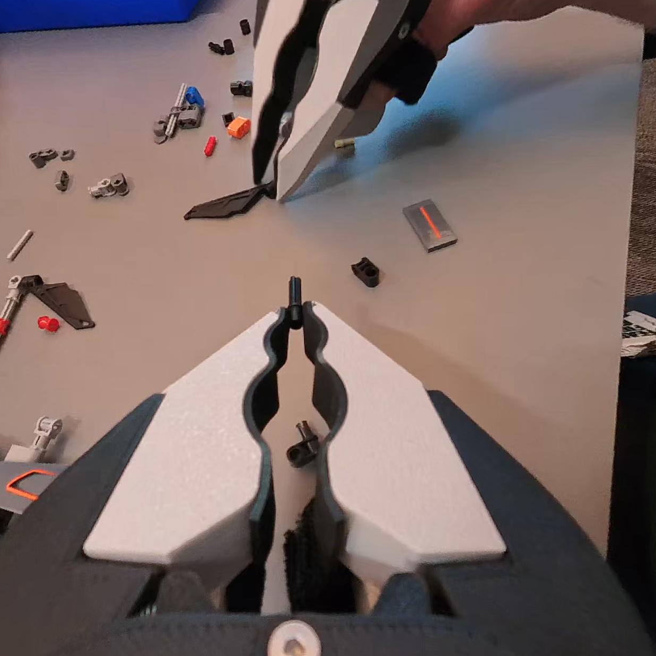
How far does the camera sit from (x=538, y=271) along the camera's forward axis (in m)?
0.214

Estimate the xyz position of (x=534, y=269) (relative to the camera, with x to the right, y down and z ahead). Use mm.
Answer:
(98, -26, 215)

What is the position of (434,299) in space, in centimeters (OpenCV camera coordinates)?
(5.0, -1.2, 21.2)

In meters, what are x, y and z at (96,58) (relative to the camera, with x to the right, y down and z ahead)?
(-0.202, -0.231, 0.372)

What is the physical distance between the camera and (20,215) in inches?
10.91

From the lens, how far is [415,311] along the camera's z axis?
20.9 centimetres

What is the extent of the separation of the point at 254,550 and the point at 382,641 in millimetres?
32

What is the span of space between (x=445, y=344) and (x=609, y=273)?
3.31 inches

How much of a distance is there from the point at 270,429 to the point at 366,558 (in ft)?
0.400

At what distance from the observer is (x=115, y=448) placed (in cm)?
7.6

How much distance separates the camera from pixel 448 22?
21.4cm

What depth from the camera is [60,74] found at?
1.201 ft

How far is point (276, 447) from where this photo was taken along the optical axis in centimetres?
18.0

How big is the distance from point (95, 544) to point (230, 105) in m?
0.319

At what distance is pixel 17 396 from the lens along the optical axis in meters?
0.204

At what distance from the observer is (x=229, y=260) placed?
0.238 meters

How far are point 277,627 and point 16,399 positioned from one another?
218 mm
